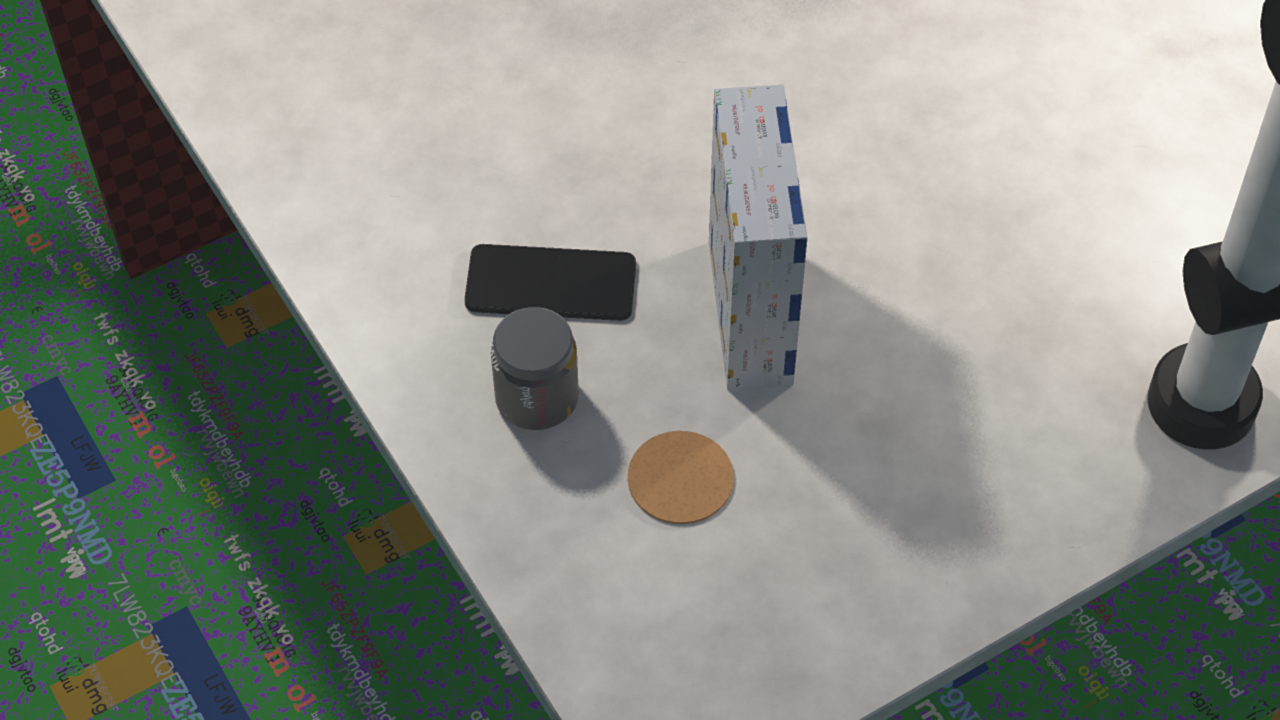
camera distance: pixel [169, 531] less than the coaster at pixel [680, 477]? no
What depth does the camera see the phone at pixel [551, 281] at? 2.18 metres
closer one? the box at pixel [756, 236] / pixel [402, 629] the box at pixel [756, 236]
Tell me how far into the scene the jar at pixel [535, 368] sits, measured from the camera. 2.03 metres
depth from camera for pixel [623, 287] 2.18 metres
Range to pixel [1095, 456]? 2.09 metres
I want to know how far pixel [1175, 266] is from the camera. 2.20 metres
